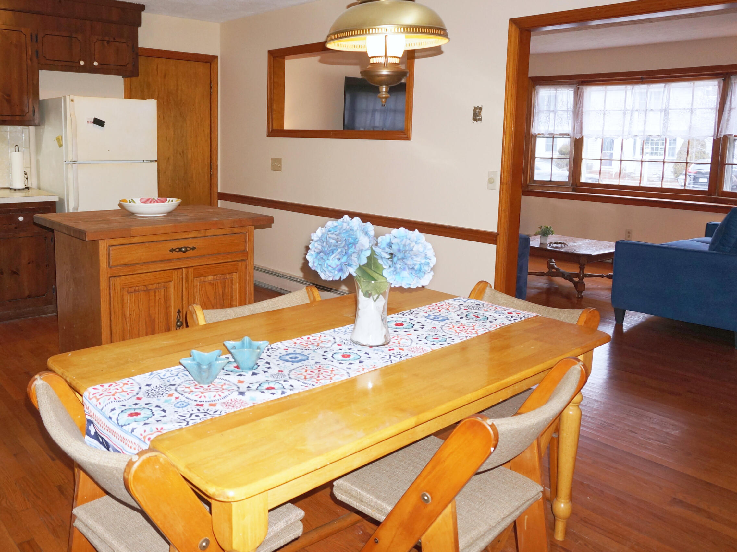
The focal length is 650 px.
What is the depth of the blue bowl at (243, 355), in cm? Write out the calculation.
Edges: (223, 343), (268, 343)
True span ≈ 12.3 cm
Span in pixels = 268 - 223 = 45 px
Depth = focal length * true span / span in pixels = 650 * 12.3 / 45 = 177.7 cm
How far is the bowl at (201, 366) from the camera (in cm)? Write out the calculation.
Edges: (191, 376), (220, 350)
True span ≈ 10.0 cm
Span in pixels = sqrt((220 - 191)^2 + (376 - 350)^2) = 39 px
Depth = focal length * true span / span in pixels = 650 * 10.0 / 39 = 166.7 cm
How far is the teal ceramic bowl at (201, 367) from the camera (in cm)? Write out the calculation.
Edges: (191, 375), (220, 350)
True span ≈ 9.9 cm
Span in pixels = sqrt((220 - 191)^2 + (375 - 350)^2) = 38 px
Depth = focal length * true span / span in pixels = 650 * 9.9 / 38 = 169.3 cm
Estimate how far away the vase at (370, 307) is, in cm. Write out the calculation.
Edges: (386, 282), (381, 345)
True span ≈ 19.7 cm
Span in pixels = sqrt((386 - 381)^2 + (345 - 282)^2) = 63 px
Depth = focal length * true span / span in pixels = 650 * 19.7 / 63 = 203.3 cm
